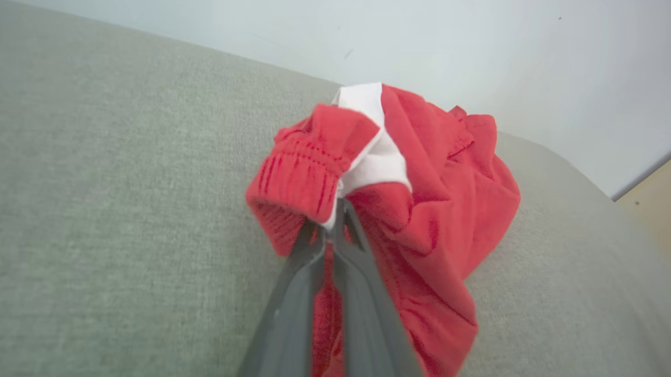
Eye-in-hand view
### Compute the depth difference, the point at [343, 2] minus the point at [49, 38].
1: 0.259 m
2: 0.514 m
1

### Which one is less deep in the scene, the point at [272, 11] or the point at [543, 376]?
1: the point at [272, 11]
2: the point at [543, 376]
2

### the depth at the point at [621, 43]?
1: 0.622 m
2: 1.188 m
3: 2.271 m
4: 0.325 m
1

